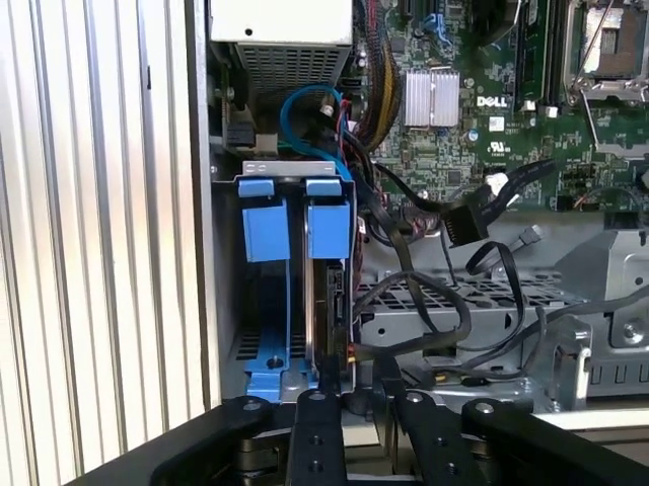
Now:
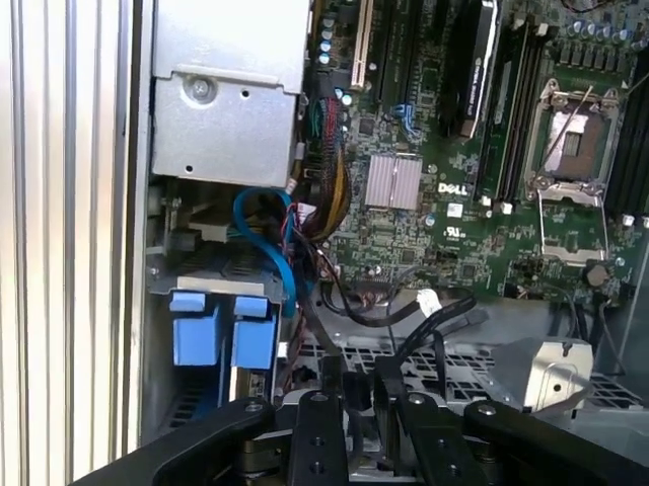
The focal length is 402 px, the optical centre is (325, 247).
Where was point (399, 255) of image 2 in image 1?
[444, 177]
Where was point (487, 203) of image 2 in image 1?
[531, 107]
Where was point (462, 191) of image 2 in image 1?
[502, 103]
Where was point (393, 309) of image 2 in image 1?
[445, 236]
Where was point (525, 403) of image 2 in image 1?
[606, 298]
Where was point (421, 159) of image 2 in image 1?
[457, 72]
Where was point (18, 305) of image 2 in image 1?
[58, 275]
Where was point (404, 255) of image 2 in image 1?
[450, 177]
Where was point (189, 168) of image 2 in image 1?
[248, 32]
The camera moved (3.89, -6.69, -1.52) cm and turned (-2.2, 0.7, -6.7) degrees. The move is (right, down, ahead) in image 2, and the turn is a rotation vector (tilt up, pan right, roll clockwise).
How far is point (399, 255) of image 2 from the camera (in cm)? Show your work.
Same point in image 1: (444, 177)
Lens distortion: small
Without the rotation = (444, 177) rotated by (2.2, -0.7, 6.7) degrees = (448, 175)
Shift in y = 175 − 255 = -80 px
Pixels from centre = 175 − 247 = -72 px
Depth = (focal length × move down − pixels from centre × move ahead) / shift = (402 × (-6.69) − (-72) × (-1.52)) / (-80) = (-2689.38 − 109.44) / (-80) = -2798.82 / (-80) = 35.0 cm
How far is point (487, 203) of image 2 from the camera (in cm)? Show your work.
Same point in image 1: (531, 107)
Lens distortion: small
Without the rotation = (531, 107) rotated by (2.2, -0.7, 6.7) degrees = (543, 115)
Shift in y = 115 − 203 = -88 px
Pixels from centre = 115 − 247 = -132 px
Depth = (focal length × move down − pixels from centre × move ahead) / shift = (402 × (-6.69) − (-132) × (-1.52)) / (-88) = (-2689.38 − 200.64) / (-88) = -2890.02 / (-88) = 32.8 cm
